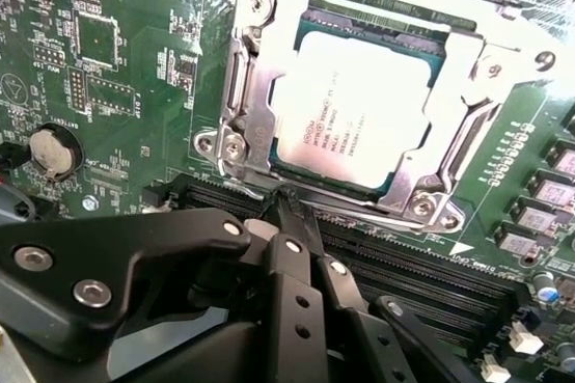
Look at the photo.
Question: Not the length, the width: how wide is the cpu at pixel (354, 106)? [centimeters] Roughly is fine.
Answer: 5 centimeters

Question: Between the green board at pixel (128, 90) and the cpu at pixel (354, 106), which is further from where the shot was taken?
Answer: the green board

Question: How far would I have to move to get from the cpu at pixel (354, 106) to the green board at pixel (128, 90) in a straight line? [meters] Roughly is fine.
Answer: 0.09 meters

